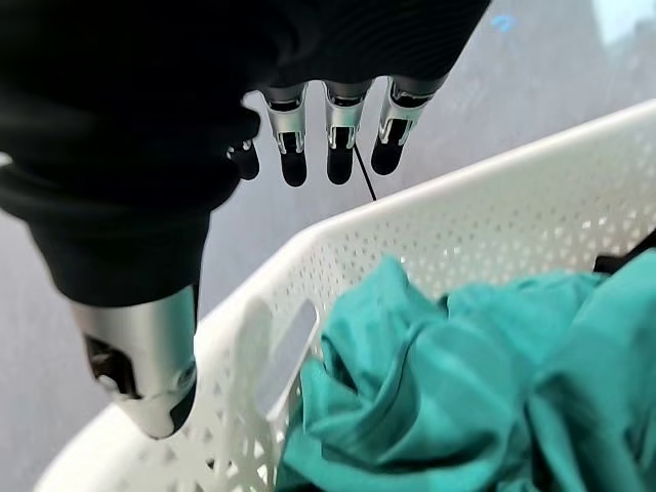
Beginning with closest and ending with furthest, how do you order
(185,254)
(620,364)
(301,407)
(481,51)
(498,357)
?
(185,254)
(620,364)
(498,357)
(301,407)
(481,51)

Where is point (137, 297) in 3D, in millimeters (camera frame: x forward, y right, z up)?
(61, -33, -7)

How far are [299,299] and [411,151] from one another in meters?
0.378

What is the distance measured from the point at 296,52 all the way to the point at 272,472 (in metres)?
0.166

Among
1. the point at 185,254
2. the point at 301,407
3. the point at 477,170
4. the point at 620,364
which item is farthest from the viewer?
the point at 477,170

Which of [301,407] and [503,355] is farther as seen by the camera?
[301,407]

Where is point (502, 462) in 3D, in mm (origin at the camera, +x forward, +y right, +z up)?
(103, 61, -64)

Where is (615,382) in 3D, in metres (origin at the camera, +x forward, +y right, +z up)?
(0.088, 0.085, -0.034)

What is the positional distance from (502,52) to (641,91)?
158 millimetres

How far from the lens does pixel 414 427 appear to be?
4.09 inches

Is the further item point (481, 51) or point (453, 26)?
point (481, 51)

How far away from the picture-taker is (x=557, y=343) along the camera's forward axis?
0.114 metres

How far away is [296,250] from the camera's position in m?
0.225

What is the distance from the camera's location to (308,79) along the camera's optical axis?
0.250ft

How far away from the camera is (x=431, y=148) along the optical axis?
471 mm

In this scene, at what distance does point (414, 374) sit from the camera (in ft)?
0.371

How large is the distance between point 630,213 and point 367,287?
0.701 ft

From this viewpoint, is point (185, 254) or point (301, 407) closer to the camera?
point (185, 254)

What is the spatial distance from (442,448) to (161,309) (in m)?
0.096

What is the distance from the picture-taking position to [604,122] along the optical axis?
228 mm

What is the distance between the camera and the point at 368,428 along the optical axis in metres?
0.115

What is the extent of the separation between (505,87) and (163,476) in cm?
51.5

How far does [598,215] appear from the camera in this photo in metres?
0.240
